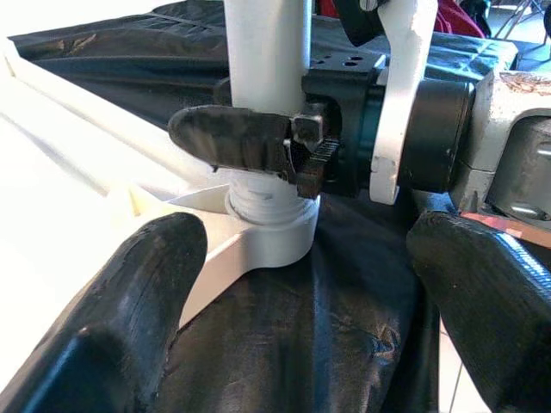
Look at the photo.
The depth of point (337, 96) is 0.13m.
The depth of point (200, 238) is 0.09m.
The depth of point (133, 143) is 0.27m.
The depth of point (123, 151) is 0.26m.
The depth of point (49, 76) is 0.32m.
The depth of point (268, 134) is 0.13m.
